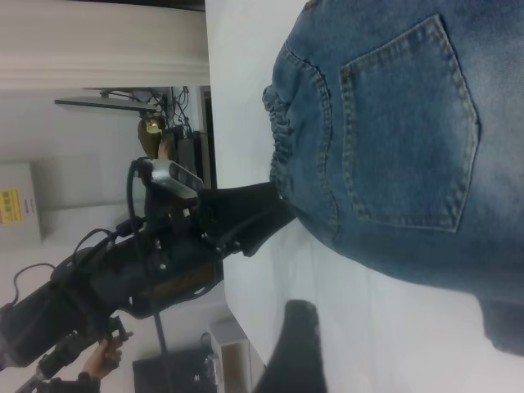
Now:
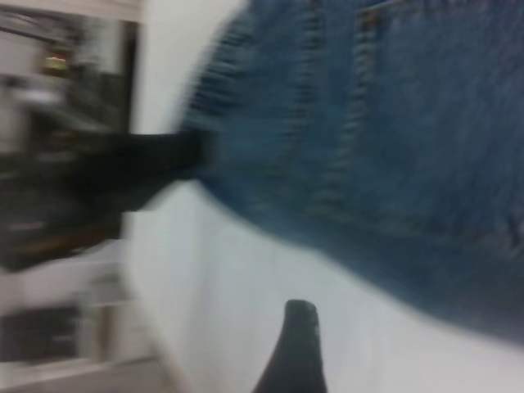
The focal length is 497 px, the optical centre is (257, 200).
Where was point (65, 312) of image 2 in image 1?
[198, 353]
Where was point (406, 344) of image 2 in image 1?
[429, 325]
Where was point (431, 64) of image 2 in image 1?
[391, 100]
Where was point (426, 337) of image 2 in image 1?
[441, 316]
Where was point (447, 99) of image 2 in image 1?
[404, 124]
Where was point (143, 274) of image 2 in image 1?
[248, 305]
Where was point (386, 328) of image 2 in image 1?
[415, 315]
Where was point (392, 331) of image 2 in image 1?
[419, 316]
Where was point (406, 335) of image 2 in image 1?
[428, 317]
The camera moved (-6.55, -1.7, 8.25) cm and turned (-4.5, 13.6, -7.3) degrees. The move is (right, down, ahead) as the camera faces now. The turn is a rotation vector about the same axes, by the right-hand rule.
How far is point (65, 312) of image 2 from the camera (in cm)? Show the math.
In image 1: (198, 353)
Lens distortion: small
With the camera's turn undone = (198, 353) rotated by (4.5, -13.6, 7.3) degrees = (57, 303)
Shift in y = 303 - 312 = -9 px, too small to triangulate
Depth ~ 184.5 cm
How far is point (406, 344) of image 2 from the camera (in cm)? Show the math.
In image 1: (429, 325)
Lens distortion: small
With the camera's turn undone = (429, 325) rotated by (4.5, -13.6, 7.3) degrees = (290, 291)
Shift in x = 290 - 406 = -116 px
Pixels from centre = 290 - 257 = 33 px
Depth = (focal length * move right - pixels from centre * move ahead) / shift = (497 * (-6.55) - 33 * 8.25) / (-116) = (-3255.35 - 272.25) / (-116) = -3527.6 / (-116) = 30.4 cm
